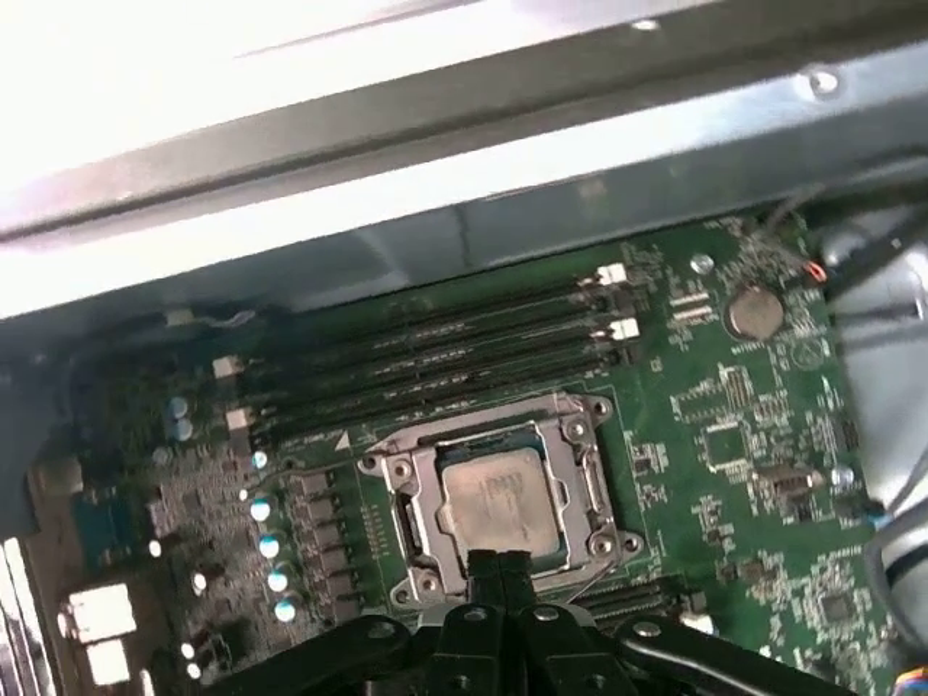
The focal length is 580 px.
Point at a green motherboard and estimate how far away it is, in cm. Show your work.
Pixel: (635, 398)
Edge pixels: (81, 442), (858, 456)
Size in the image = √((858 − 81)² + (456 − 442)²) = 777 px
True size ≈ 30.4 cm
Depth = focal length × true size ÷ size in the image = 580 × 30.4 ÷ 777 = 22.7 cm
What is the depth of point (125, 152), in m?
0.08
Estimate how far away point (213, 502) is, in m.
0.23
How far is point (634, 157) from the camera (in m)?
0.08
